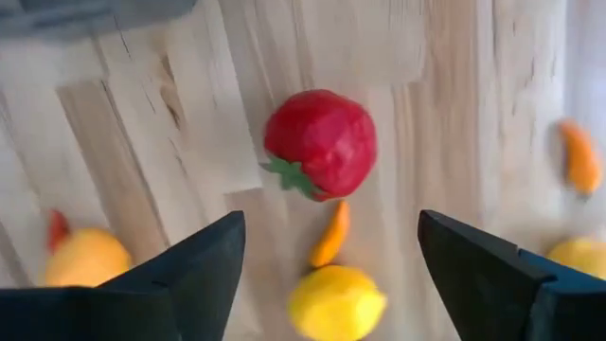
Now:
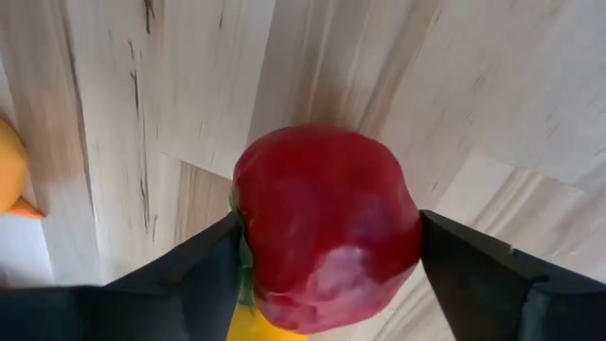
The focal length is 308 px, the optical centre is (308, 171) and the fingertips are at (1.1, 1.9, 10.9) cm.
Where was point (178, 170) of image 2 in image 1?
[223, 200]
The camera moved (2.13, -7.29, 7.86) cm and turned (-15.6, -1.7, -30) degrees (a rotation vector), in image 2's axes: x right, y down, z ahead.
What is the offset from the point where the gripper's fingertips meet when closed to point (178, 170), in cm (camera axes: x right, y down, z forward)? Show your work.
In image 1: (223, 200)
Lens distortion: small
With the camera's turn undone = (223, 200) rotated by (15.6, 1.7, 30) degrees = (249, 74)
Shift in y = 74 - 170 = -96 px
Pixels from centre = 74 - 171 = -97 px
Depth = (focal length * move down - pixels from centre * move ahead) / shift = (308 * (-7.29) - (-97) * 7.86) / (-96) = (-2245.32 - (-762.42)) / (-96) = -1482.9 / (-96) = 15.4 cm
Right of the camera = (x - centre x) * depth / focal length = (178 - 308) * 15.4 / 308 = -6.5 cm
Down from the camera = (y - centre y) * depth / focal length = (170 - 171) * 15.4 / 308 = -0.1 cm
Offset = (right, down, depth) - fingertips = (-6.5, -0.1, 15.4) - (1.1, 1.9, 10.9) = (-7.6, -2.0, 4.5) cm
Between the fingers? no
